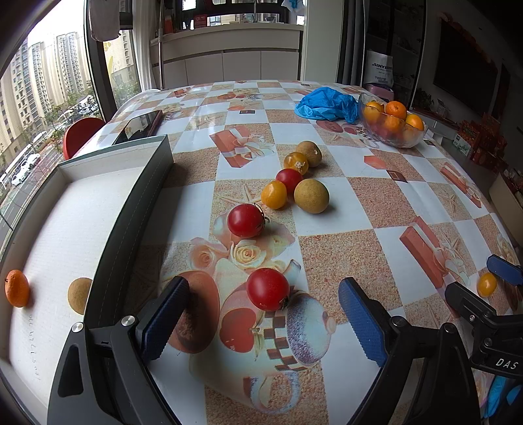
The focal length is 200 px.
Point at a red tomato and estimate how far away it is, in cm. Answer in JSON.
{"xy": [267, 286], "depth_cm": 10.0}
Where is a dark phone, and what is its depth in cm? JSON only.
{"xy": [140, 127], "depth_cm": 27.3}
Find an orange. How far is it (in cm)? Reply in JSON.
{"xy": [395, 108], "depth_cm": 23.9}
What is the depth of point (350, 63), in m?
1.060
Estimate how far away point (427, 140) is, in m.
0.278
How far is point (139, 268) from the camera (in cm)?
12.3
